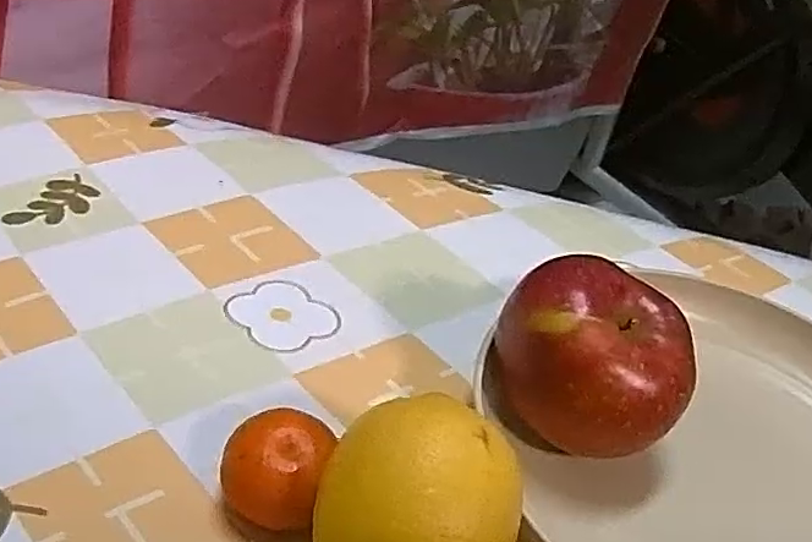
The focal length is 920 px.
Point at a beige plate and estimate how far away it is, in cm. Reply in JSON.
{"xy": [802, 515], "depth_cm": 32.3}
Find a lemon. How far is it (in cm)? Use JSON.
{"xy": [416, 520], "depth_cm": 22.7}
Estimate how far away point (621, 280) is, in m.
0.298
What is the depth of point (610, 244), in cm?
44.6
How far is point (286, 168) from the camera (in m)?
0.422
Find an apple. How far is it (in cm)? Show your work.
Pixel: (592, 349)
Edge pixels: (505, 304), (680, 416)
Span in pixels = sqrt((680 - 505)^2 + (416 - 304)^2) = 208 px
Real span ≈ 6.7 cm
Depth = focal length * real span / span in pixels = 920 * 6.7 / 208 = 29.6 cm
